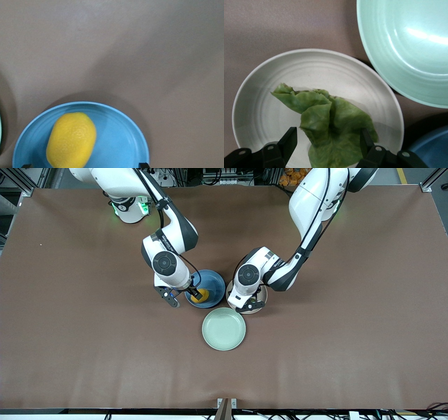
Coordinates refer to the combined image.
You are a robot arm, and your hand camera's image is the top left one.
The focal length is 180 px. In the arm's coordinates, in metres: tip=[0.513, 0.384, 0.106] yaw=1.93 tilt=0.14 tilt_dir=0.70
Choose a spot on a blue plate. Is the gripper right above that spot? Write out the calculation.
Blue plate: pixel (120, 151)
Going straight down, the gripper lands at: (86, 140)
Error right in the picture ≈ 0.050 m
Error up in the picture ≈ -0.043 m
Picture right, in the arm's axes = (cos(yaw), sin(yaw)) = (cos(1.93), sin(1.93)) = (-0.352, 0.936)
Picture up, in the arm's axes = (-sin(yaw), cos(yaw)) = (-0.936, -0.352)
Move = error right * picture right + error up * picture up = 0.050 * (-0.352, 0.936) + (-0.043) * (-0.936, -0.352) = (0.023, 0.062) m
New position = tip + move = (0.513, 0.384) + (0.023, 0.062) = (0.536, 0.446) m
Length of the move = sqrt(0.023^2 + 0.062^2) = 0.066 m
Lined up (within 0.02 m)? 0.066 >= 0.02, so no
